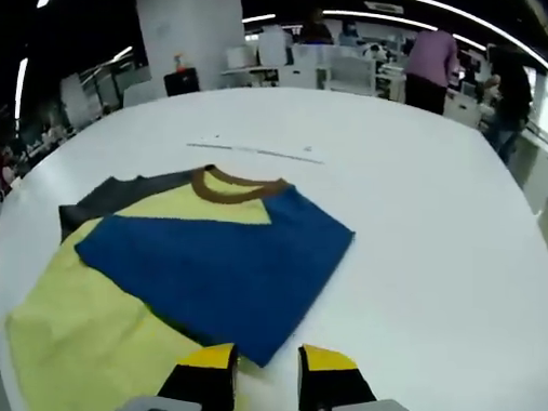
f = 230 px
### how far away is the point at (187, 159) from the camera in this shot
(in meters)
0.400 meters

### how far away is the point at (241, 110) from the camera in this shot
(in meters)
0.626 meters

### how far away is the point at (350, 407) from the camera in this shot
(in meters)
0.049 meters

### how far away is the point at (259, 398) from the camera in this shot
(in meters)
0.109 meters

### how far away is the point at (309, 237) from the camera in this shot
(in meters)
0.220 meters

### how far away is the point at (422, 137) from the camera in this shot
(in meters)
0.436 meters

